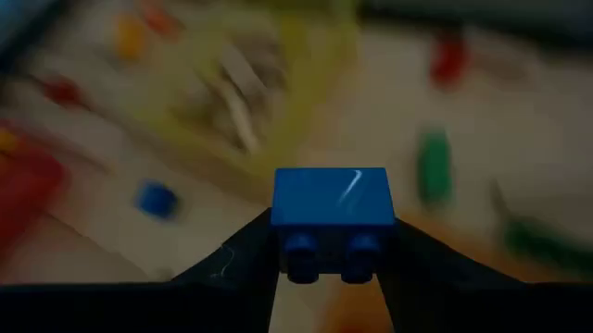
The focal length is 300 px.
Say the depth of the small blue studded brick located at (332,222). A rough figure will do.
3 in

